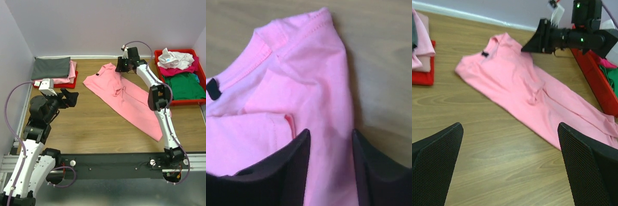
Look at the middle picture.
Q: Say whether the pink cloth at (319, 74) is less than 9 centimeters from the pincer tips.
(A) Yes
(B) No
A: (A)
